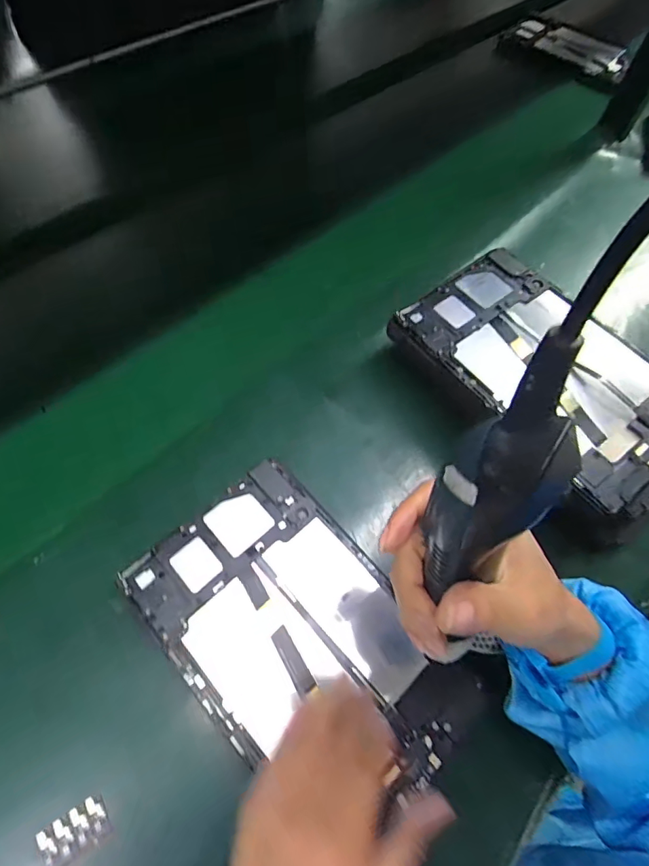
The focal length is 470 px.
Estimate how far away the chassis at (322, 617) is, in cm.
34.4
